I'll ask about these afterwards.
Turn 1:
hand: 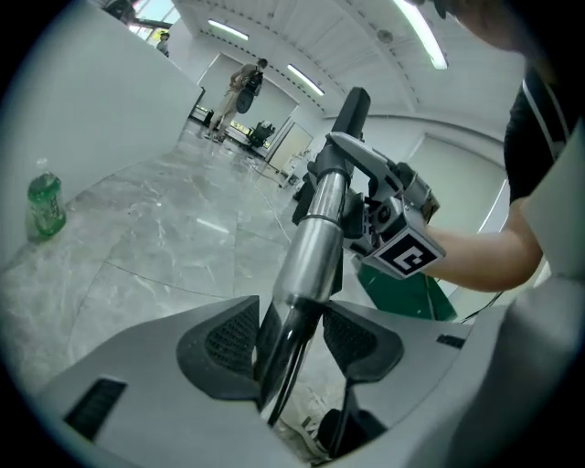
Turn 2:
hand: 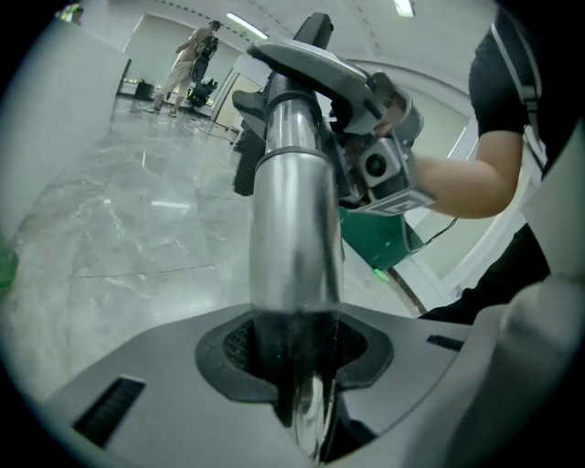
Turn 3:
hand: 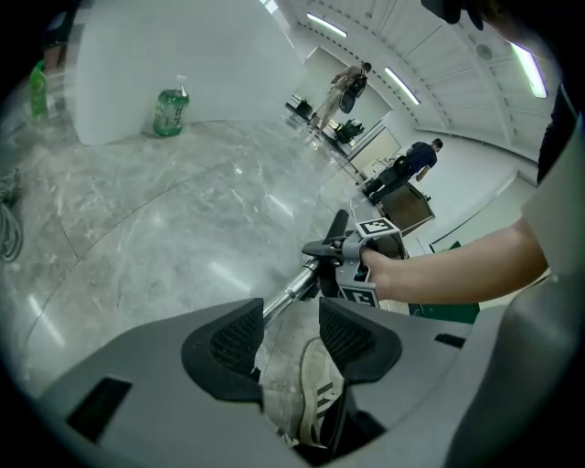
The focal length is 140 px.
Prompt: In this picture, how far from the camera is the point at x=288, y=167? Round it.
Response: The point at x=288, y=167 has a depth from the camera of 0.74 meters.

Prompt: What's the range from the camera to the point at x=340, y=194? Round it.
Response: The point at x=340, y=194 is at a depth of 1.12 meters.

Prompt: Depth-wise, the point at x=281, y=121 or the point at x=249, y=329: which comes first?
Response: The nearer to the camera, of the point at x=281, y=121 and the point at x=249, y=329, is the point at x=249, y=329.

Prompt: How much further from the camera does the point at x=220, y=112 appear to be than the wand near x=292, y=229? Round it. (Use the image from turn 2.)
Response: Measured from the camera, the point at x=220, y=112 sits behind the wand near x=292, y=229 by 2.92 meters.

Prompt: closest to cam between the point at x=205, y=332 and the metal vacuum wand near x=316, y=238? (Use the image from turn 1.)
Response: Of the point at x=205, y=332 and the metal vacuum wand near x=316, y=238, the shallower in depth is the point at x=205, y=332.

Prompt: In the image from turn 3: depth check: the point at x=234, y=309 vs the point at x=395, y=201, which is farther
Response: Ranking the point at x=234, y=309 and the point at x=395, y=201 by depth, the farther comes out as the point at x=395, y=201.

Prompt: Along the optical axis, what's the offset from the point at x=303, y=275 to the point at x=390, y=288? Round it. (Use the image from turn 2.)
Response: From the viewpoint, the point at x=390, y=288 is farther than the point at x=303, y=275 by approximately 1.06 meters.

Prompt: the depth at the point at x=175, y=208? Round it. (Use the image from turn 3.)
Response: The camera depth at the point at x=175, y=208 is 0.26 meters.

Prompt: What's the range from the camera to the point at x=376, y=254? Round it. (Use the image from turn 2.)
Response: The point at x=376, y=254 sits 1.20 meters from the camera.

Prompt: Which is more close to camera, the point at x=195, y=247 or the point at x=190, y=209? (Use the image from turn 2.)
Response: Of the point at x=195, y=247 and the point at x=190, y=209, the camera is closer to the point at x=195, y=247.

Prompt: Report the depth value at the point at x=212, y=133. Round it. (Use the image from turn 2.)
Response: From where the picture was taken, the point at x=212, y=133 is about 1.76 meters away.

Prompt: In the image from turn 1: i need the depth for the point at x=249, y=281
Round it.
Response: The camera is separated from the point at x=249, y=281 by 0.51 meters.

